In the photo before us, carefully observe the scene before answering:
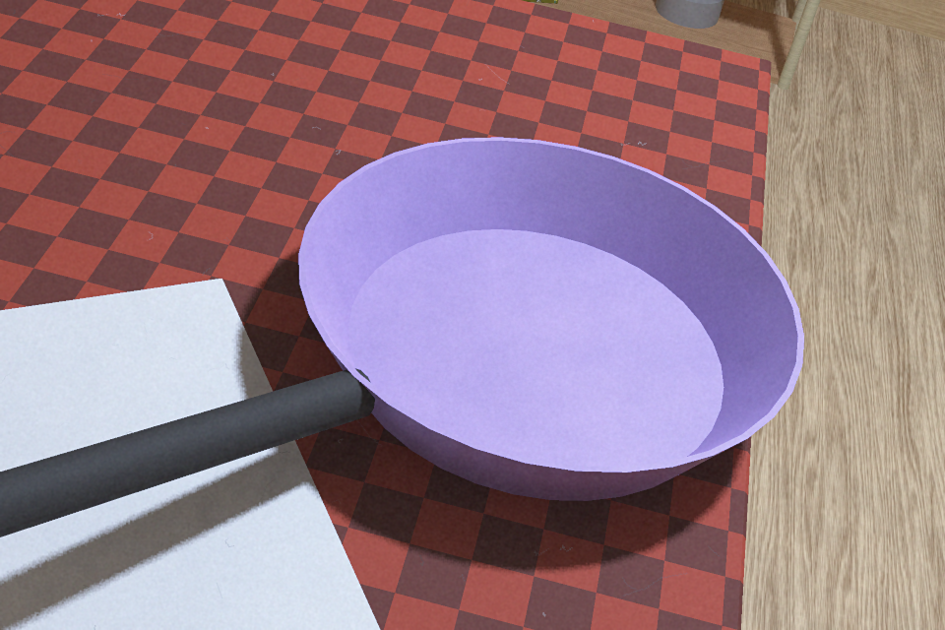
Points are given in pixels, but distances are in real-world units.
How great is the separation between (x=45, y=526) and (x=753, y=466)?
1.176 m

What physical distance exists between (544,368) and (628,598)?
13.4cm

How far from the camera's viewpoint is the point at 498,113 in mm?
835

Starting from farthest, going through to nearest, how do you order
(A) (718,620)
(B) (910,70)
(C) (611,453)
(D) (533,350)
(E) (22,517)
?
(B) (910,70), (D) (533,350), (C) (611,453), (A) (718,620), (E) (22,517)

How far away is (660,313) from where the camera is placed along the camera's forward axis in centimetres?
70.6

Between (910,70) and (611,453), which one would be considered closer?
(611,453)

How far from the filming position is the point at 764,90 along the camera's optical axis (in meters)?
0.910

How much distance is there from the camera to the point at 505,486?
59.3cm

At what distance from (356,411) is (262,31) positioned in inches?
14.71

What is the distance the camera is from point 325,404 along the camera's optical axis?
22.00 inches

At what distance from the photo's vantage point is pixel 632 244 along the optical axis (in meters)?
0.734

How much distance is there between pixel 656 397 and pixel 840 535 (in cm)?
96.8

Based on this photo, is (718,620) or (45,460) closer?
(45,460)

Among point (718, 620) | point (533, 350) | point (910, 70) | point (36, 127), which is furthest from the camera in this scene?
point (910, 70)

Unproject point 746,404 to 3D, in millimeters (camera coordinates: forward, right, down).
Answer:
(637, 127, 41)

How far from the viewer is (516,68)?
0.879 m

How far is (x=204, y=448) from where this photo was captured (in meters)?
0.518

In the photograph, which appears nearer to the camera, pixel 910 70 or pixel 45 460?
pixel 45 460

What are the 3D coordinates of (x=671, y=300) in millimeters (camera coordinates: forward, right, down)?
(716, 104, -7)

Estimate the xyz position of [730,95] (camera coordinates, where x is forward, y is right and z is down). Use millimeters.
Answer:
(897, 169, -143)

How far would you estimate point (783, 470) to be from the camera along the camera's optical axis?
1.609 m

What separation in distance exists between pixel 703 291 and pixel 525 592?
0.218m

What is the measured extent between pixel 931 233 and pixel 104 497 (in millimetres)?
1763
